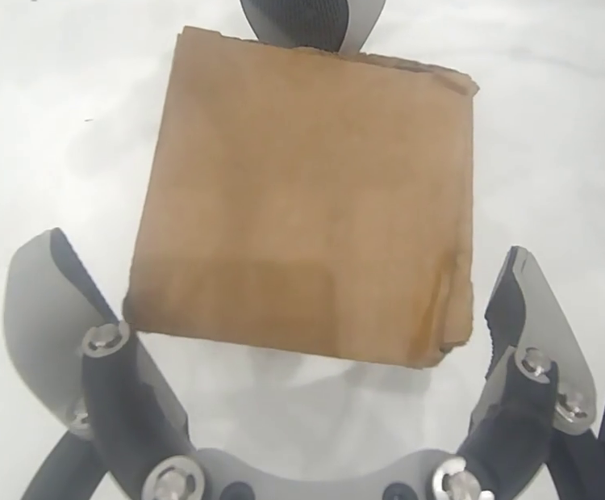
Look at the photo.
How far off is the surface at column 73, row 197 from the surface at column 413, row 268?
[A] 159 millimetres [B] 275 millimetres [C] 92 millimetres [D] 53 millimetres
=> [A]
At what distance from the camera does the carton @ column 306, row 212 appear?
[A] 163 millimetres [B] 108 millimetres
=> [B]
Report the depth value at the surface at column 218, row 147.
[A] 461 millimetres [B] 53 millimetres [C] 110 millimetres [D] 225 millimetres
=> [C]
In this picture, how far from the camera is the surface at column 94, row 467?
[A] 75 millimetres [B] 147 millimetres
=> [A]
